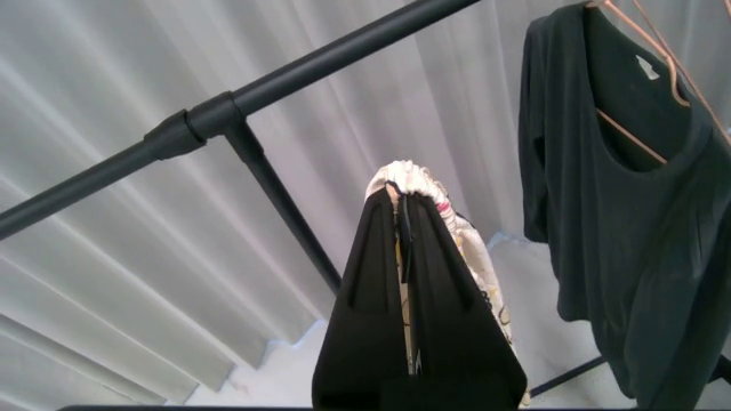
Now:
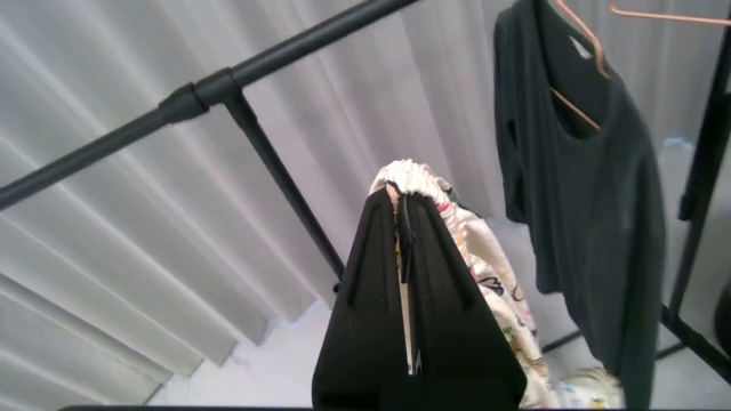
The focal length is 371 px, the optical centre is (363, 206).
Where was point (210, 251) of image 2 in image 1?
[206, 272]
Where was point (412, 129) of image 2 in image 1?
[420, 142]
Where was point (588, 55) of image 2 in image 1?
[657, 76]
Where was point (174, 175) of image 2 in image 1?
[167, 194]
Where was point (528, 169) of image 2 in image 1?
[559, 193]
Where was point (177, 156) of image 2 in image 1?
[170, 174]
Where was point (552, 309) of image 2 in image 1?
[568, 330]
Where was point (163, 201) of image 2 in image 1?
[156, 221]
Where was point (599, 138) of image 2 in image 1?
[665, 174]
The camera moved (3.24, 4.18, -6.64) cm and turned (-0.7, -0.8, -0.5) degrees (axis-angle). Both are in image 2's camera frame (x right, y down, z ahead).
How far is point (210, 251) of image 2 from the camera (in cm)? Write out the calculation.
Match in image 1: (206, 272)
Lens distortion: small
Corrected for the turn = (206, 272) rotated by (0.7, 0.8, 0.5) degrees = (212, 266)
Disparity in y = 266 - 251 = 15 px
Pixels from centre = 266 - 206 = 60 px
Depth = (focal length · move down - pixels from centre · move ahead) / disparity = (371 · 4.18 - 60 · (-6.64)) / 15 = (1550.78 - (-398.4)) / 15 = 1949.18 / 15 = 129.9 cm
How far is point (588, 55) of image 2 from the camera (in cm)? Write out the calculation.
Match in image 1: (657, 76)
Lens distortion: small
Corrected for the turn = (657, 76) rotated by (0.7, 0.8, 0.5) degrees = (668, 72)
Disparity in x = 668 - 588 = 80 px
Pixels from centre = 668 - 363 = 305 px
Depth = (focal length · move right - pixels from centre · move ahead) / disparity = (371 · 3.24 - 305 · (-6.64)) / 80 = (1202.04 - (-2025.2)) / 80 = 3227.24 / 80 = 40.3 cm
